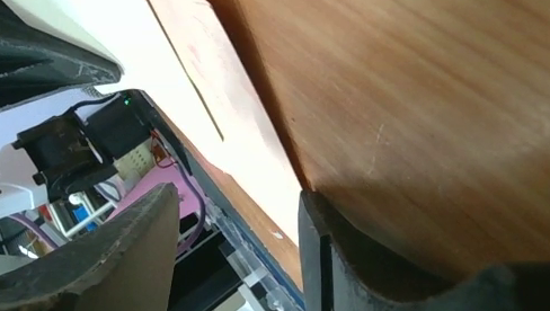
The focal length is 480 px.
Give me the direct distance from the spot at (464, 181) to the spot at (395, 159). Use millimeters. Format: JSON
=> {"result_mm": 17}
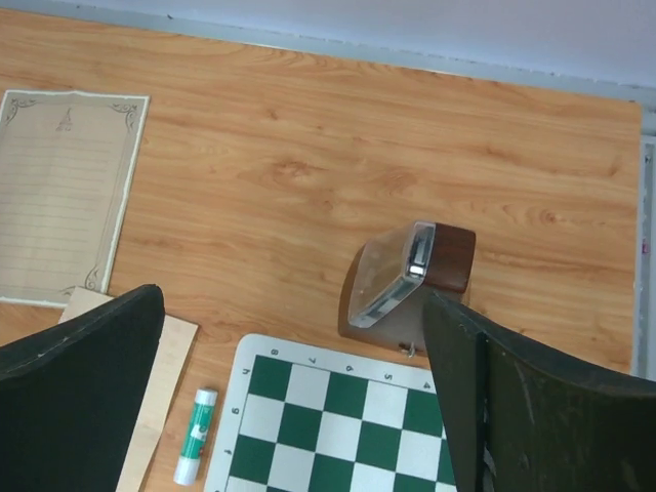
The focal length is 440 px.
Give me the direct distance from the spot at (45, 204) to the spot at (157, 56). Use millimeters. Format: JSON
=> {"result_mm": 219}
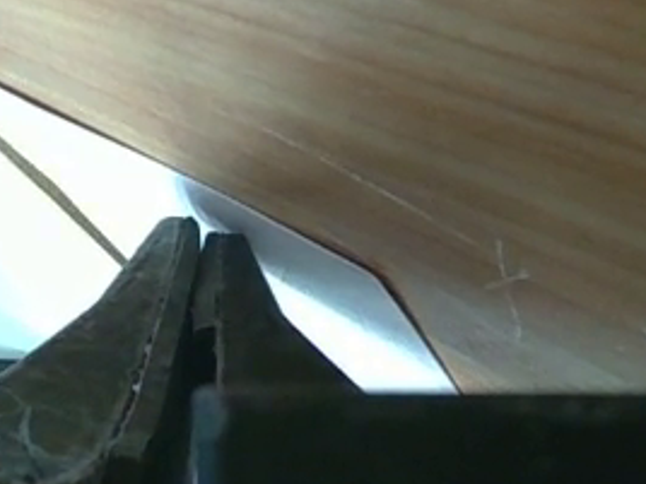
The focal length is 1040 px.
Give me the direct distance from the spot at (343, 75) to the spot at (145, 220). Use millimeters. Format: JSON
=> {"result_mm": 101}
